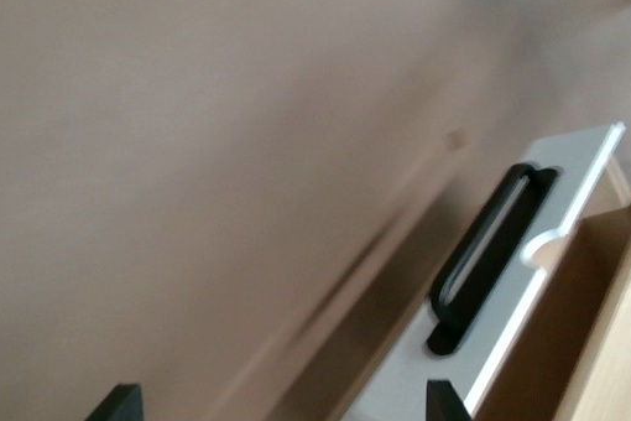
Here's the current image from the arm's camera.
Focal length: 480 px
Operator: How much jaw opening does the handle at (489,258) require?
(A) 0.30 meters
(B) 0.07 meters
(C) 0.04 meters
(D) 0.15 meters
Robot: (C)
Operator: What is the depth value of the handle at (489,258)?
(A) 0.36 meters
(B) 0.66 meters
Robot: (A)
